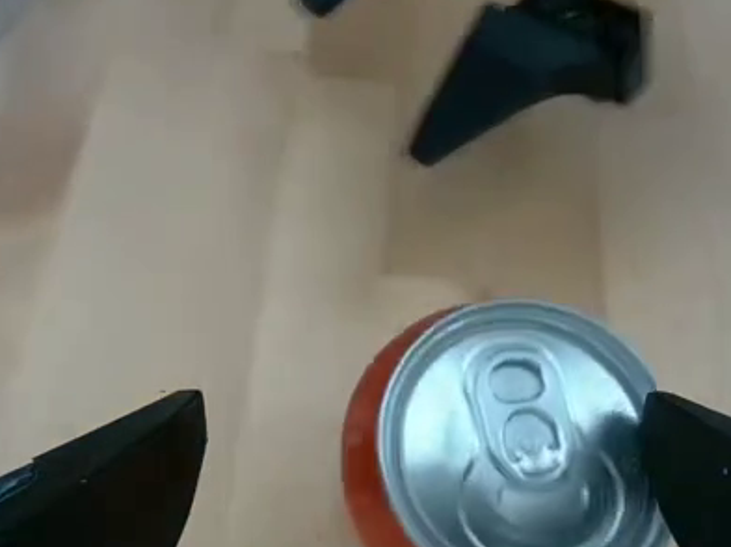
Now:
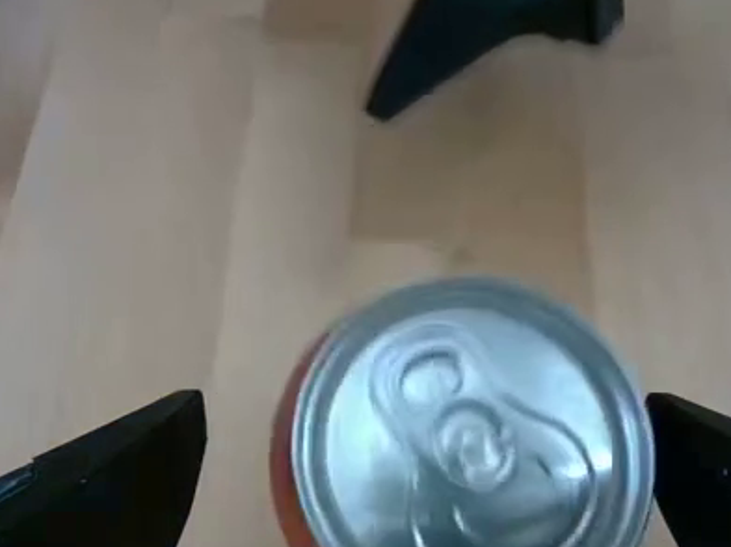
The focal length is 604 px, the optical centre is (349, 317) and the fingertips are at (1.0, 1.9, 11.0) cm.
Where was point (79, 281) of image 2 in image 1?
[121, 298]
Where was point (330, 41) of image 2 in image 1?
[369, 80]
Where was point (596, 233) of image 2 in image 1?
[611, 277]
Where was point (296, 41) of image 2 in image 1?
[338, 80]
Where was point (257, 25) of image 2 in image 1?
[302, 61]
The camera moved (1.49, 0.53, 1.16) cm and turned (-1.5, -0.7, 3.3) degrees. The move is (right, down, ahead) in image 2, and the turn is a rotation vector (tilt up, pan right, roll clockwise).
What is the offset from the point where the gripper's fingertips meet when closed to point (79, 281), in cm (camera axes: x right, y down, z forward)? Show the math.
Match in image 1: (121, 298)
Lens distortion: small
With the camera's turn undone = (121, 298) rotated by (1.5, 0.7, -3.3) degrees = (128, 295)
Shift in x = 128 - 79 = 49 px
Pixels from centre = 128 - 349 = -221 px
Depth = (focal length * move right - pixels from centre * move ahead) / shift = (604 * 1.49 - (-221) * 1.16) / 49 = (899.96 - (-256.36)) / 49 = 1156.32 / 49 = 23.6 cm
Right of the camera = (x - centre x) * depth / focal length = (79 - 349) * 23.6 / 604 = -10.5 cm
Down from the camera = (y - centre y) * depth / focal length = (281 - 317) * 23.6 / 604 = -1.4 cm
From the fingertips = (right, down, depth) - fingertips = (-10.5, -1.4, 23.6) - (1.0, 1.9, 11.0) = (-11.5, -3.3, 12.6) cm
Is that point where the fingertips would close? no
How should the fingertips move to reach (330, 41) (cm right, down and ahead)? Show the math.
Match in image 1: (369, 80)
Lens distortion: small
With the camera's turn undone = (369, 80) rotated by (1.5, 0.7, -3.3) degrees = (362, 60)
Shift in x = 362 - 330 = 32 px
Pixels from centre = 362 - 349 = 13 px
Depth = (focal length * move right - pixels from centre * move ahead) / shift = (604 * 1.49 - 13 * 1.16) / 32 = (899.96 - 15.08) / 32 = 884.88 / 32 = 27.7 cm
Right of the camera = (x - centre x) * depth / focal length = (330 - 349) * 27.7 / 604 = -0.9 cm
Down from the camera = (y - centre y) * depth / focal length = (41 - 317) * 27.7 / 604 = -12.7 cm
From the fingertips = (right, down, depth) - fingertips = (-0.9, -12.7, 27.7) - (1.0, 1.9, 11.0) = (-1.9, -14.6, 16.7) cm
Is that point where the fingertips would close? no
